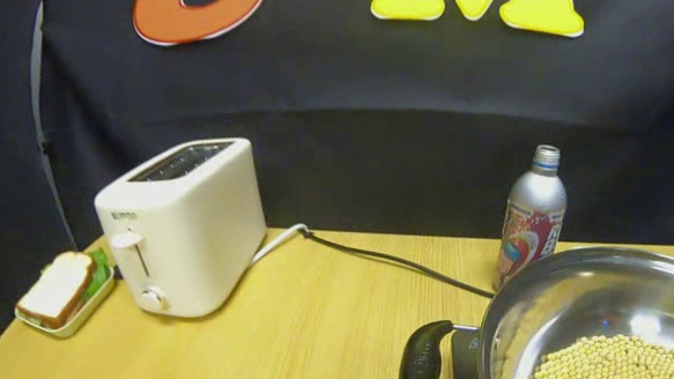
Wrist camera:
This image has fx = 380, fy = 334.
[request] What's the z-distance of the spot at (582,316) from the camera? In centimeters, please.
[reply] 21.5 centimeters
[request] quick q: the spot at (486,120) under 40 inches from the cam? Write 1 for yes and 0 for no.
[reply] 1
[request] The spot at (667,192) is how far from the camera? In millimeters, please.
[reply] 472 millimeters
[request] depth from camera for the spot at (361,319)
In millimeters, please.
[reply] 349 millimeters
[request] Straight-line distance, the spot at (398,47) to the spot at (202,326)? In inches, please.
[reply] 19.8 inches
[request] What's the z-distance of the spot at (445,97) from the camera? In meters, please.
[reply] 0.550 meters
